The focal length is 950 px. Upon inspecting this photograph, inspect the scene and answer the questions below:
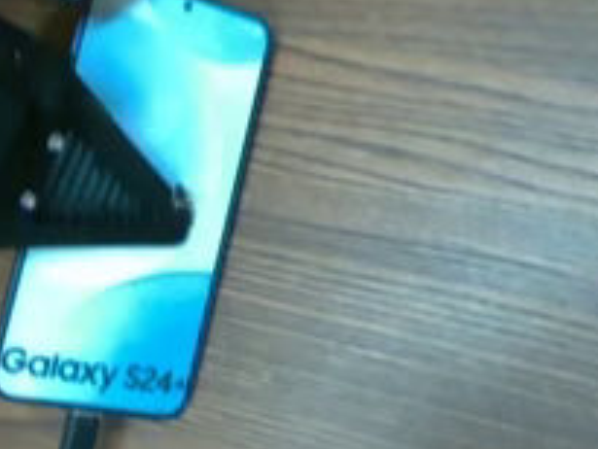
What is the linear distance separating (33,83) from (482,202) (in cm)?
16.9

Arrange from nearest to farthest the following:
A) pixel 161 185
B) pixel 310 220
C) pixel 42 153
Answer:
pixel 42 153, pixel 161 185, pixel 310 220

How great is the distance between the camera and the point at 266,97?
0.380 m

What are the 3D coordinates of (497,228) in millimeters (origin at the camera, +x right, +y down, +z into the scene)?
(74, 1, 355)

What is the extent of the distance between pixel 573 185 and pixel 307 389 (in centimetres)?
12.5

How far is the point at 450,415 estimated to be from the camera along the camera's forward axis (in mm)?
351

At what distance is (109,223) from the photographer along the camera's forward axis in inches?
13.03

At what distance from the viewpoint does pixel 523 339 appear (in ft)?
1.143

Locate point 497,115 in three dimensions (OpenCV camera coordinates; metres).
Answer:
(0.076, -0.042, 0.359)

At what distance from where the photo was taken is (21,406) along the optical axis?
38.7 centimetres

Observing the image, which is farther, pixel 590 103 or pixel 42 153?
pixel 590 103

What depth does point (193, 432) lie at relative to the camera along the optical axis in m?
0.370

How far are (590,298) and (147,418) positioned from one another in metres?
0.171

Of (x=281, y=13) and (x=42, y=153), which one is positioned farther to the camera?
(x=281, y=13)

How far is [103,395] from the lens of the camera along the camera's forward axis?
1.166ft

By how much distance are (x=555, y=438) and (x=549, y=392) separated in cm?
1.6

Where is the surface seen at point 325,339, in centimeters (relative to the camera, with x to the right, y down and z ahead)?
(1.0, 4.3, 36.3)

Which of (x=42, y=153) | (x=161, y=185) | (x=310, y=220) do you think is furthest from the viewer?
(x=310, y=220)

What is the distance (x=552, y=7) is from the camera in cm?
35.9

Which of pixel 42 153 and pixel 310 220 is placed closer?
pixel 42 153

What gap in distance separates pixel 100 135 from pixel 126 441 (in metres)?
0.126

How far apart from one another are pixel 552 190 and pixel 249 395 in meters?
0.138

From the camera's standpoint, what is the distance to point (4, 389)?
34.8 centimetres
